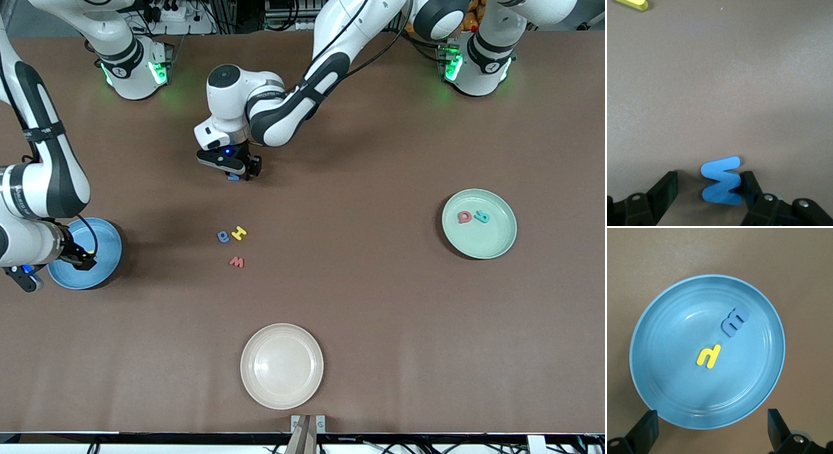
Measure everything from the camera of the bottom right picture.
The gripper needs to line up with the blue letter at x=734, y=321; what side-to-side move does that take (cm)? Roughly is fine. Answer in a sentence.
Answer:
Seen from the wrist camera, the blue letter at x=734, y=321 is offset from the fingertips by 2 centimetres to the right.
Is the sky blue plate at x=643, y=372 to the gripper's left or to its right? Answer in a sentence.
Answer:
With respect to the fingers, the sky blue plate at x=643, y=372 is located on the left.
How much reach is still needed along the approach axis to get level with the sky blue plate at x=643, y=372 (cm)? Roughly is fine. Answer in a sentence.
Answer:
The forward offset of the sky blue plate at x=643, y=372 from the gripper's fingertips along the approach axis is 6 centimetres.
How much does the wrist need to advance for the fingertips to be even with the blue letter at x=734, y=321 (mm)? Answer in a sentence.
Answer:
Only counting the approach direction, the blue letter at x=734, y=321 is forward of the fingertip plane by 89 millimetres.
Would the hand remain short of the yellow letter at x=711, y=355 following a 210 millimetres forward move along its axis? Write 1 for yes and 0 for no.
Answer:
0
